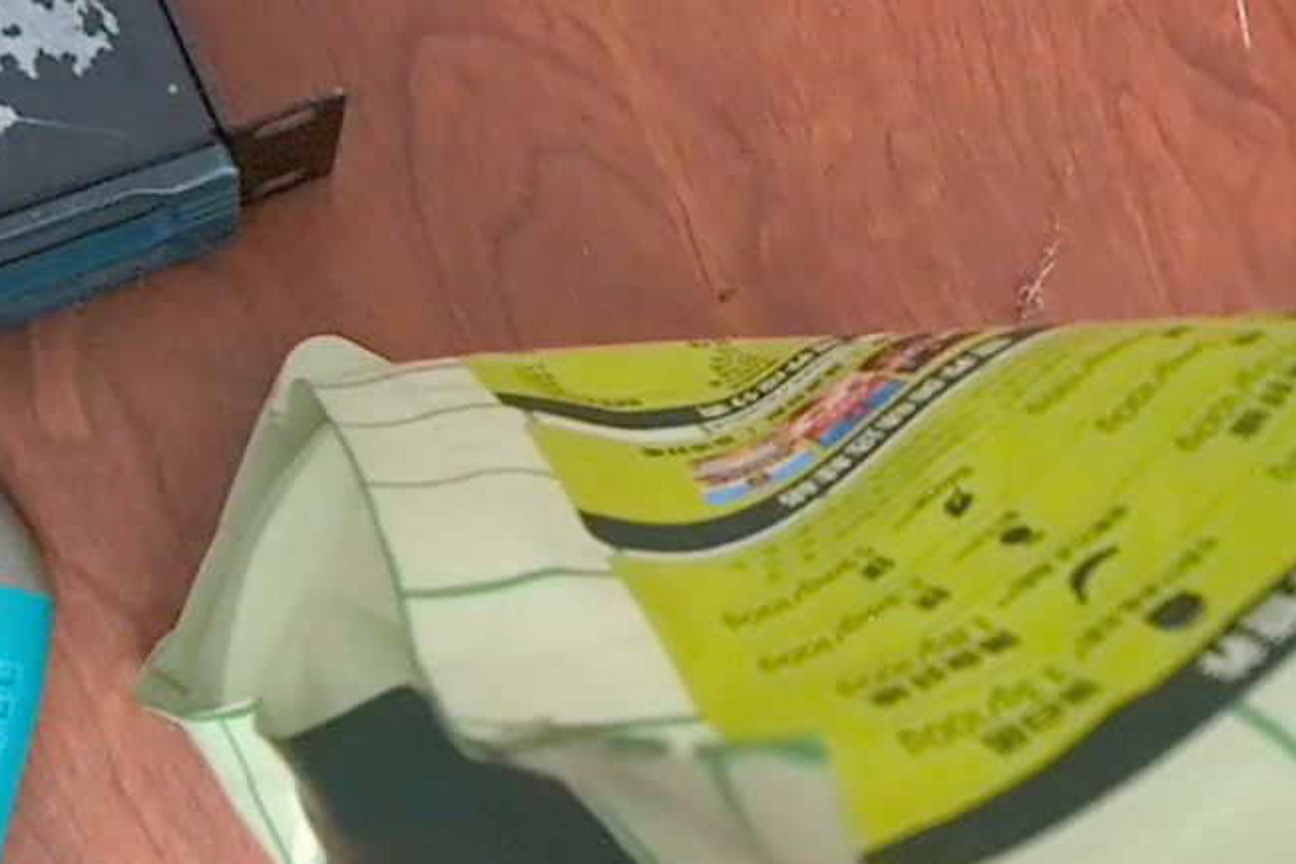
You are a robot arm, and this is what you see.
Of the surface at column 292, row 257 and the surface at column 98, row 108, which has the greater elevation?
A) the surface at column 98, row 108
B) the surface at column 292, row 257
A) the surface at column 98, row 108
